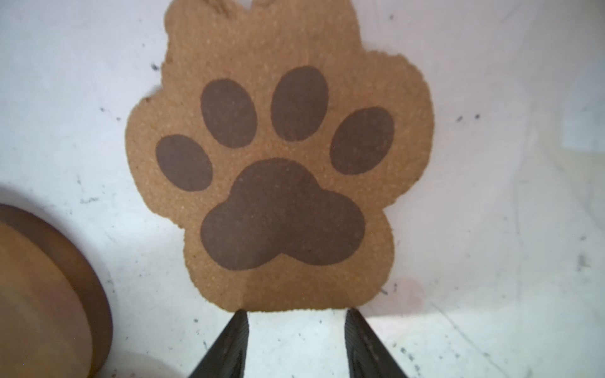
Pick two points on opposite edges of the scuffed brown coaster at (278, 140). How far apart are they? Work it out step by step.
Real size ≈ 12.2 cm
Opposite edges: (127, 155), (429, 155)
Size in the image = 429 - 127 = 302 px
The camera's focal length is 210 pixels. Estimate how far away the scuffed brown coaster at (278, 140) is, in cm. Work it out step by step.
Distance from the camera = focal length · real size / size in the image = 210 · 12.2 / 302 = 8.5 cm
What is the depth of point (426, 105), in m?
0.076
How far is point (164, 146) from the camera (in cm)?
8.7
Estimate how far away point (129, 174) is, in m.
0.095
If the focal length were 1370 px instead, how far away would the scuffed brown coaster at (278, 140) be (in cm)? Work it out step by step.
Distance from the camera = focal length · real size / size in the image = 1370 · 12.2 / 302 = 55.3 cm
